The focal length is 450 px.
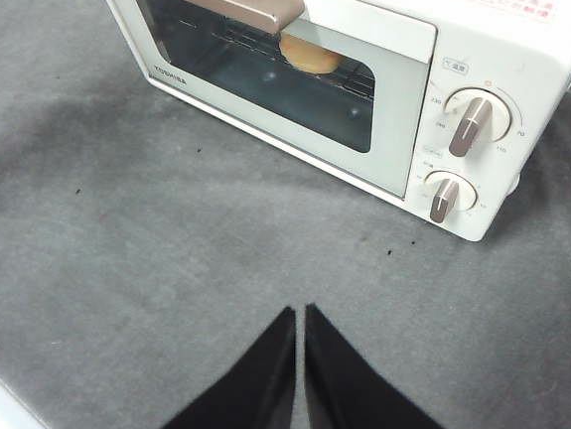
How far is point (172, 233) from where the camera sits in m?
0.409

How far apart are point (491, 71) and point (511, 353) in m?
0.211

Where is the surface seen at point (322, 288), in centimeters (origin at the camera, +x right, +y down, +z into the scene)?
(3.0, 6.1, 36.6)

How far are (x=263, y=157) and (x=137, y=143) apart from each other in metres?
0.136

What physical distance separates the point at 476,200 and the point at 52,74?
19.46 inches

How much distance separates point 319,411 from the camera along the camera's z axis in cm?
9.8

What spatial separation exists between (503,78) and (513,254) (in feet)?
0.630

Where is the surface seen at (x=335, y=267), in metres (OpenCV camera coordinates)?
(0.042, 0.045, 0.375)

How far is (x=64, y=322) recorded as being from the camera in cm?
37.6

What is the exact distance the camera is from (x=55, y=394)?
1.133ft

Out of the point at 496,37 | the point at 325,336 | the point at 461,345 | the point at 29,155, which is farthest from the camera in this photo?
the point at 29,155

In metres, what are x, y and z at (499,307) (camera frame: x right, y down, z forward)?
(0.165, 0.072, 0.343)

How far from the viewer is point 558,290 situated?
344 millimetres

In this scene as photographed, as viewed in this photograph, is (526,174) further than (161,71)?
No

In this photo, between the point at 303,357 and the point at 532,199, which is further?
the point at 532,199

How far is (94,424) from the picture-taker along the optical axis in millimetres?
331

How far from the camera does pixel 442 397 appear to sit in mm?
315

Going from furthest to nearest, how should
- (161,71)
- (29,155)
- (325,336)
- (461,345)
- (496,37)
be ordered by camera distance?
(29,155) → (161,71) → (461,345) → (496,37) → (325,336)

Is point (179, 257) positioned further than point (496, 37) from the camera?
Yes

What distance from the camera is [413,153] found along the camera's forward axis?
1.014 ft

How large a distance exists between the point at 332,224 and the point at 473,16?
218 millimetres

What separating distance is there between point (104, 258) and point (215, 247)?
0.099m

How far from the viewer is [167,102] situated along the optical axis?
1.629 ft
